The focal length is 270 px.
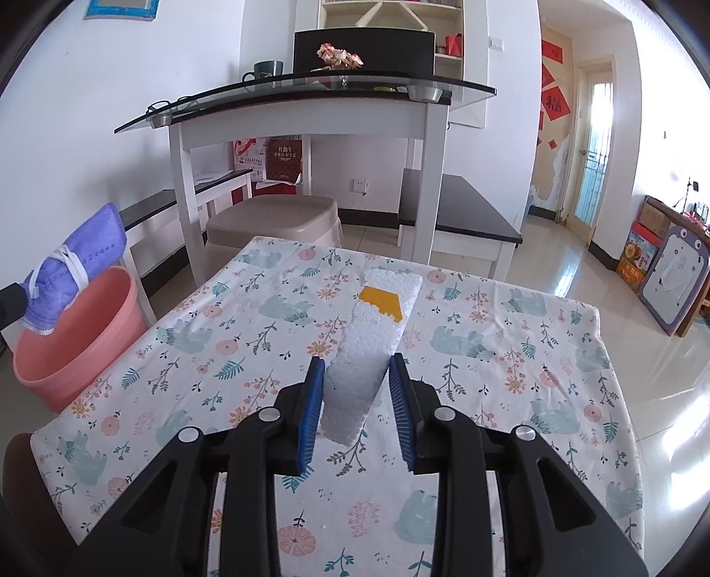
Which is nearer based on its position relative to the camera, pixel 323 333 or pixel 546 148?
pixel 323 333

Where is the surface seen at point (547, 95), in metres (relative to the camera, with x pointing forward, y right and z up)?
(1.771, 2.038, 2.097)

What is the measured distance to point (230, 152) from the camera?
1.505 meters

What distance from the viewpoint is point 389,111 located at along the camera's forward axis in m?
0.422

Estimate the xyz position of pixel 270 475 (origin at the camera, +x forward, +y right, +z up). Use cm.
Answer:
(6.0, -2.4, -5.0)

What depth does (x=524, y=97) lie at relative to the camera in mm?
1112

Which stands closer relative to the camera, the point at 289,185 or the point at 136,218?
the point at 136,218

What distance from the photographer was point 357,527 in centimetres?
11.5

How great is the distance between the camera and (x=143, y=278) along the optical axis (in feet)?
3.325

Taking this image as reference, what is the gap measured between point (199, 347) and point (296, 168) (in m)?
1.507

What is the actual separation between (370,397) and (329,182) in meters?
1.755

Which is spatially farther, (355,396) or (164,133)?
(164,133)

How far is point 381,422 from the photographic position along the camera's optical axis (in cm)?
18.0

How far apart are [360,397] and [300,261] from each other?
27.1 centimetres

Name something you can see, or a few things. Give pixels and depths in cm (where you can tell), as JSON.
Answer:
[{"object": "bin", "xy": [67, 351]}, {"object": "counter", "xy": [488, 320], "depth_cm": 27.4}, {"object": "white foam block", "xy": [377, 329], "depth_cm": 13.2}]

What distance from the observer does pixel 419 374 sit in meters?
0.218

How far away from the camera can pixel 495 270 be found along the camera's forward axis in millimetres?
639

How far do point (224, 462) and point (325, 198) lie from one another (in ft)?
2.226
